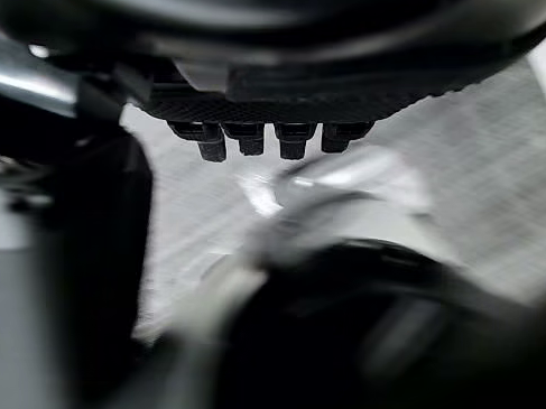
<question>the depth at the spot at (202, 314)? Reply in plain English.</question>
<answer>Depth: 97 millimetres.</answer>
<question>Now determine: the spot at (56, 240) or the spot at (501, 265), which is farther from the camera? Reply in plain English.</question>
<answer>The spot at (501, 265) is more distant.</answer>
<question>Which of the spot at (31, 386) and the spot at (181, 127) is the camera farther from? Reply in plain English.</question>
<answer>I'd go with the spot at (181, 127).</answer>
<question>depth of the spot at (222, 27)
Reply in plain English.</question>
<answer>The camera is 49 millimetres from the spot at (222, 27).</answer>
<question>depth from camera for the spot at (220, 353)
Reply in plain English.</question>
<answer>I'd say 87 millimetres.</answer>
